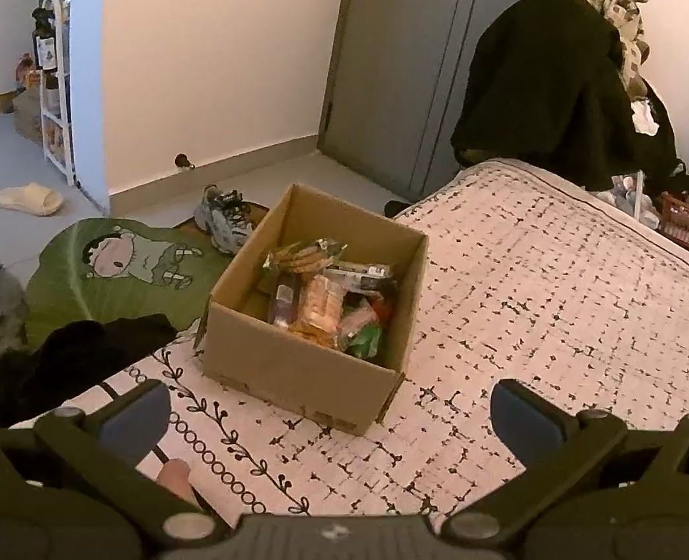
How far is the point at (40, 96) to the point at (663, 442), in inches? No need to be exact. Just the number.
70
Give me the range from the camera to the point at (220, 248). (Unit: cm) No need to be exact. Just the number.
126
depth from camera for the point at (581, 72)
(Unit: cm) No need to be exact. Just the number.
76
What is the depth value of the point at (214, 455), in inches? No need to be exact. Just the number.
14
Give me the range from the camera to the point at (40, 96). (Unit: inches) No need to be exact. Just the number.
52
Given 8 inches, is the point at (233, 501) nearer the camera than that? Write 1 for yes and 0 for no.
0
